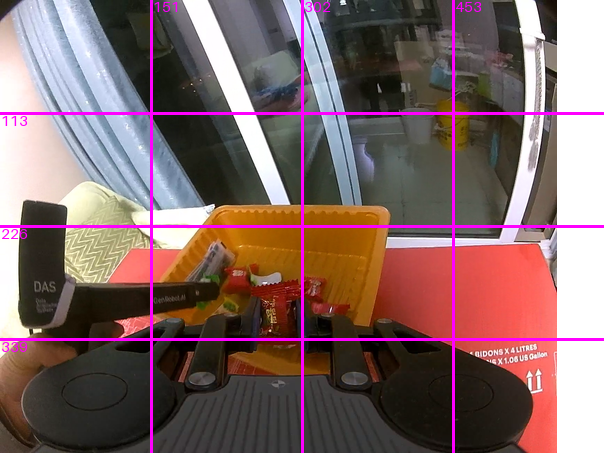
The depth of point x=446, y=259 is 28 centimeters.
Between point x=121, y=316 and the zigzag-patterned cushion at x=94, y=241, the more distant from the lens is the zigzag-patterned cushion at x=94, y=241.
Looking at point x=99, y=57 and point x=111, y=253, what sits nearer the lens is point x=99, y=57.
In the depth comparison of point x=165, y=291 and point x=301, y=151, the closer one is point x=165, y=291.
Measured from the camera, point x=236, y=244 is 43 centimeters away.
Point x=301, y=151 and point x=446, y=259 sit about 83 centimeters from each other.
